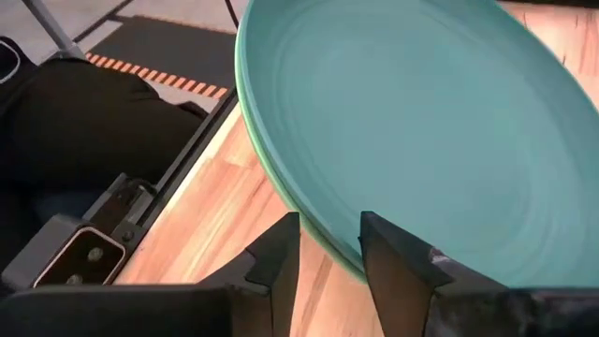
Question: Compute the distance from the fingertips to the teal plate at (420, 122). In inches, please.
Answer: 4.0 inches

